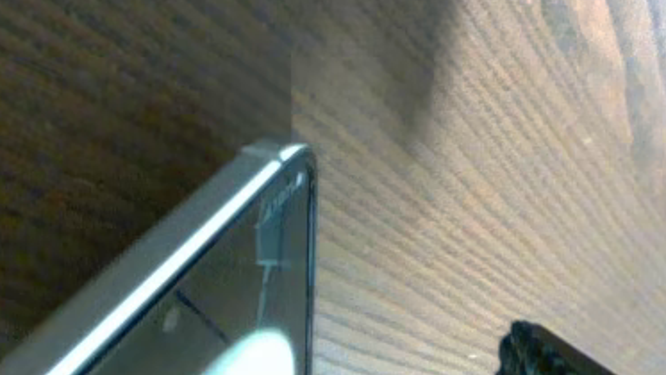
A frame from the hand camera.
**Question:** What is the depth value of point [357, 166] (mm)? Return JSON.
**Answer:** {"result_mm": 121}

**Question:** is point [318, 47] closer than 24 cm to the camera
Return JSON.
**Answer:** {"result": true}

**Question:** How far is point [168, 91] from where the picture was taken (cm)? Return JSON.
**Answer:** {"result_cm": 8.8}

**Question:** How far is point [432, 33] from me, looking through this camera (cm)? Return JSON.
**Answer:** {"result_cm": 11.9}

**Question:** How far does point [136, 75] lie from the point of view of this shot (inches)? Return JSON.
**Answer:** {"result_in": 3.3}

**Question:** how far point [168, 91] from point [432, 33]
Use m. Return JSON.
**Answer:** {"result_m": 0.058}

